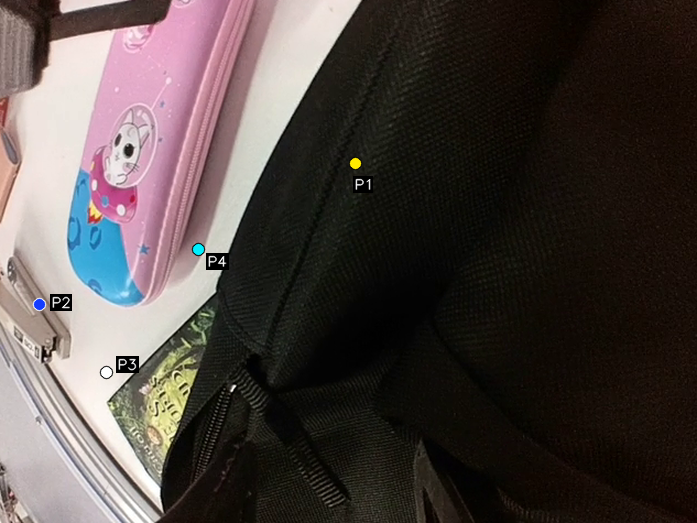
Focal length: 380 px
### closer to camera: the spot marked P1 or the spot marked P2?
The spot marked P1

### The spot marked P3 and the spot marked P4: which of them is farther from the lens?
The spot marked P3

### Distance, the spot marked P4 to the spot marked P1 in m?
About 0.167 m

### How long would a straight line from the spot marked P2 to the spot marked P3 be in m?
About 0.117 m

